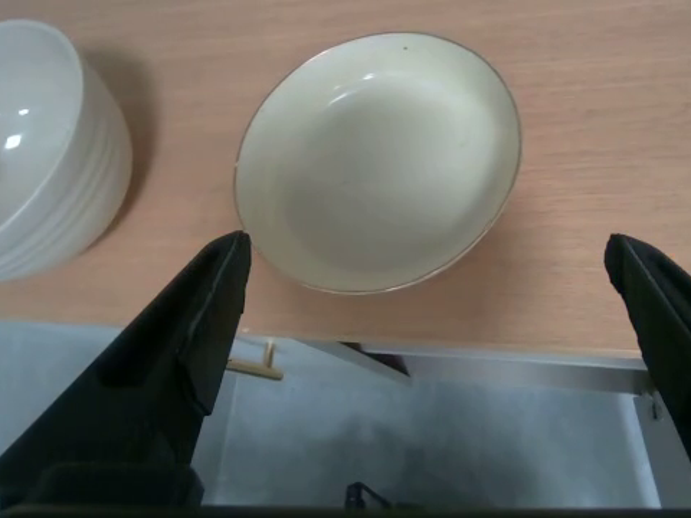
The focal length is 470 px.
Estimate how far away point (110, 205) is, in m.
0.258
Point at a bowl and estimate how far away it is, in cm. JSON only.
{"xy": [17, 146], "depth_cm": 31.3}
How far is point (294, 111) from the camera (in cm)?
25.9
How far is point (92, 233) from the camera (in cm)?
26.0
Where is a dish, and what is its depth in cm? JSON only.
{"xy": [377, 158], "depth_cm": 25.3}
